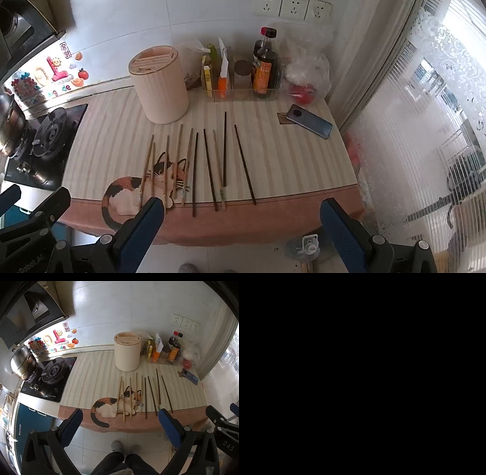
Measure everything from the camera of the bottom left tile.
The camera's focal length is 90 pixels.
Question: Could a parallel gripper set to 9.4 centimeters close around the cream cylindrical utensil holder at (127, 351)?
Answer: Nope

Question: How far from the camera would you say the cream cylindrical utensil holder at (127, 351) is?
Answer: 437 millimeters

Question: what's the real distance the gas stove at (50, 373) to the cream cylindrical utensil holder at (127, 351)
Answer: 553 millimeters

